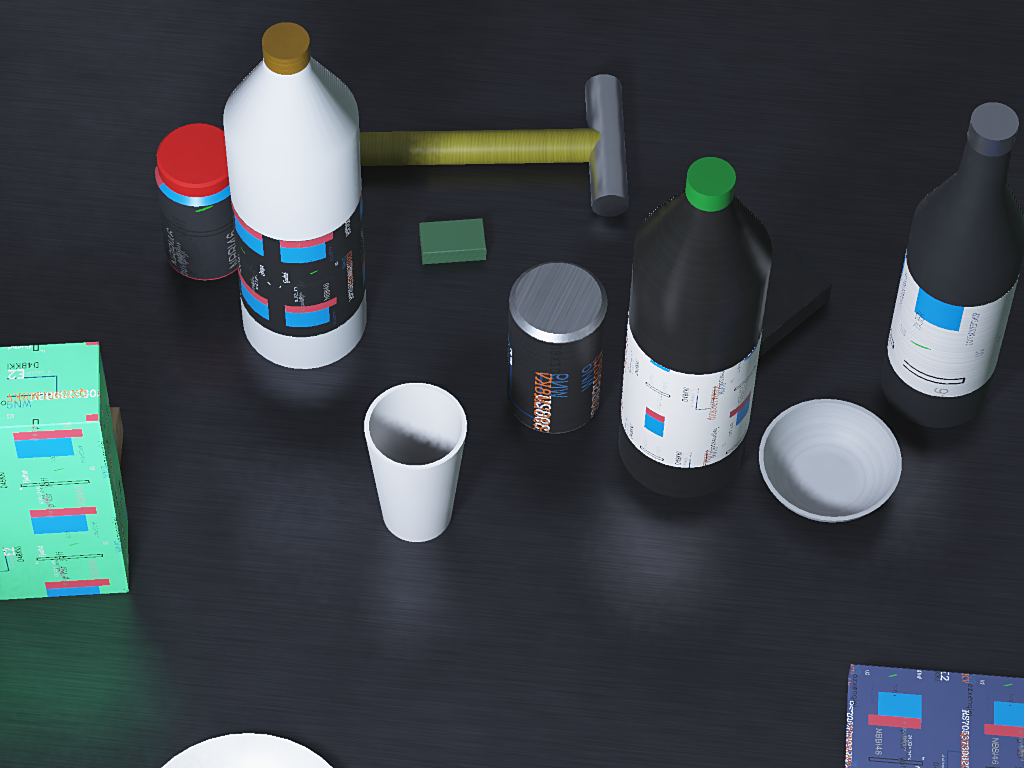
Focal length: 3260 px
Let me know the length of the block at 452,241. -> Roughly 0.05m at its longest.
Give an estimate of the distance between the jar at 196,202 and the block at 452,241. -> About 0.20m.
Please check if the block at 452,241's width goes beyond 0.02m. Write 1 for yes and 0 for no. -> 1
